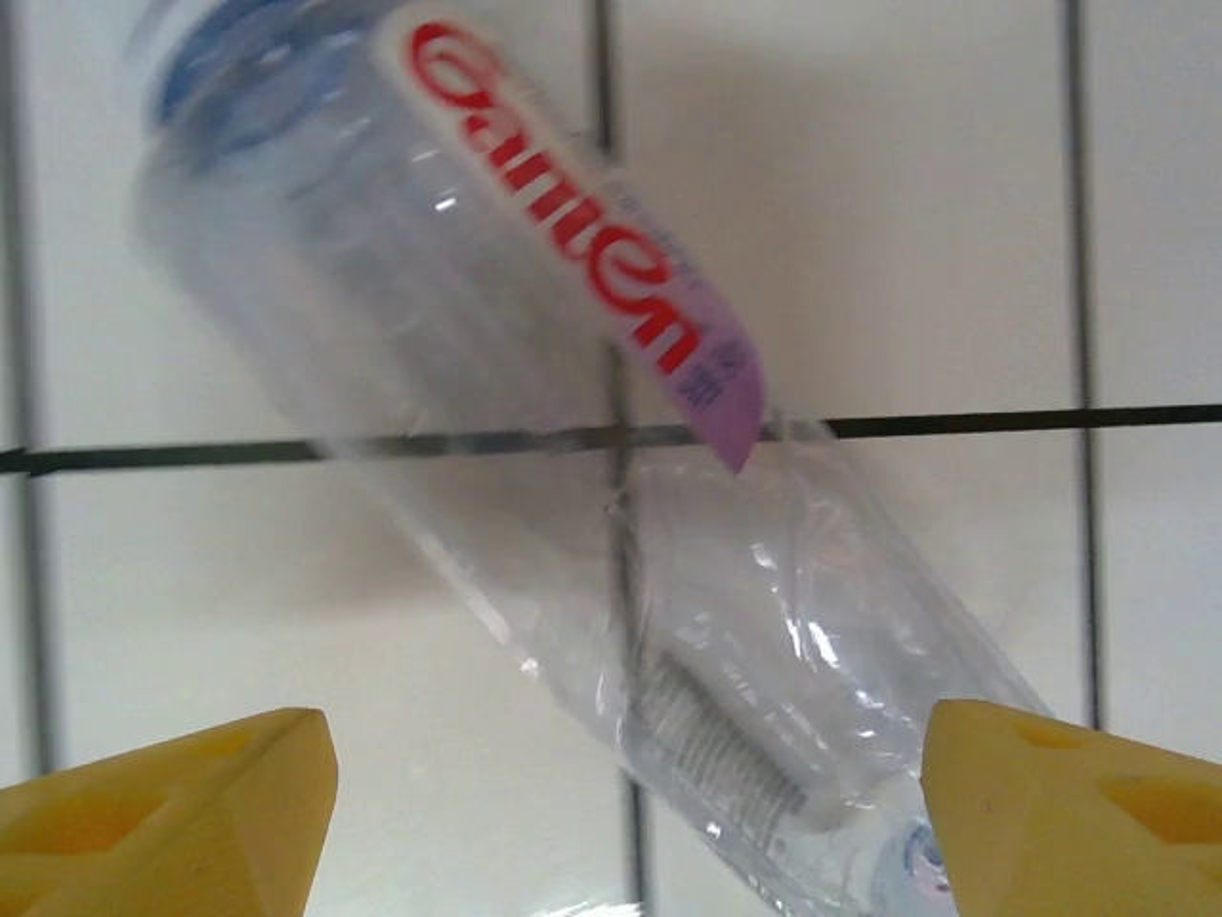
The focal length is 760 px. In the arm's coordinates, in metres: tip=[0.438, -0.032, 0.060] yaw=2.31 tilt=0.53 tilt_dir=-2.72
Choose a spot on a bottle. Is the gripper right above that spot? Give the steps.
Bottle: at (367, 195)
Spot straight below the gripper: (580, 664)
Gap right in the picture ≈ -0.036 m
Gap up in the picture ≈ 0.085 m
Picture right, in the arm's axes = (cos(yaw), sin(yaw)) = (cos(2.31), sin(2.31)) = (-0.674, 0.739)
Picture up, in the arm's axes = (-sin(yaw), cos(yaw)) = (-0.739, -0.674)
Move = gap right × picture right + gap up × picture up = -0.036 × (-0.674, 0.739) + 0.085 × (-0.739, -0.674) = (-0.039, -0.084) m
New position = tip + move = (0.438, -0.032) + (-0.039, -0.084) = (0.399, -0.116) m
Distance to move = √((-0.039)² + (-0.084)²) = 0.093 m
Lined up (within 0.02 m)? 0.093 ≥ 0.02, so no
